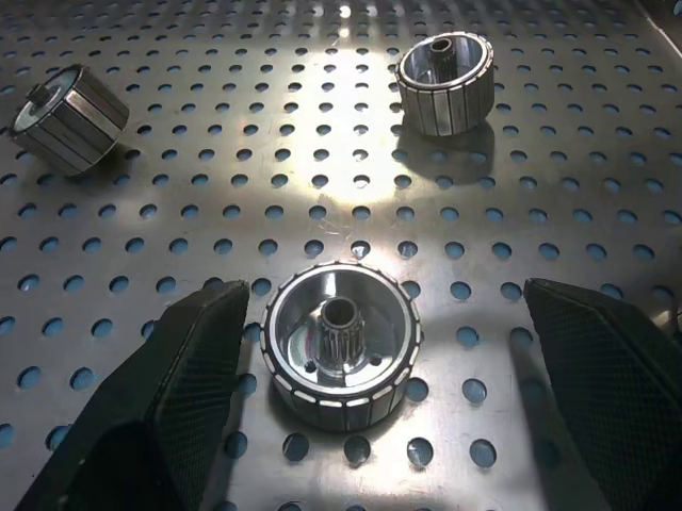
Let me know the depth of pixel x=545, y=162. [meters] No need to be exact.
around 0.15 m

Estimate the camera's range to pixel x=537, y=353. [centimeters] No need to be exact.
around 11 cm

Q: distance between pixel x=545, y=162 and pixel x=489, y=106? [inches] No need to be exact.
around 1 in

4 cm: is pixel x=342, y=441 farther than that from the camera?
yes

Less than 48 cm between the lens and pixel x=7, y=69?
yes

